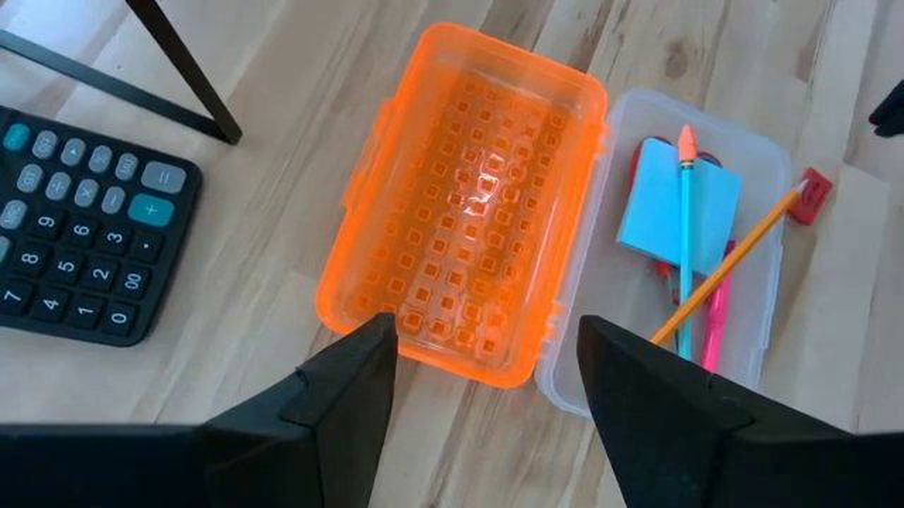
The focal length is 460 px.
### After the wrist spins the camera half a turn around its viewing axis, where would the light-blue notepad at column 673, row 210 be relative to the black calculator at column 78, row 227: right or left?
left

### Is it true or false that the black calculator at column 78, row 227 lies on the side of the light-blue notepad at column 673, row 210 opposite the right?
true

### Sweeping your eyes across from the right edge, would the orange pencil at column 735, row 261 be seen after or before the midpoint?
before

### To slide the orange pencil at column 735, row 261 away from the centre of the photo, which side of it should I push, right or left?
left

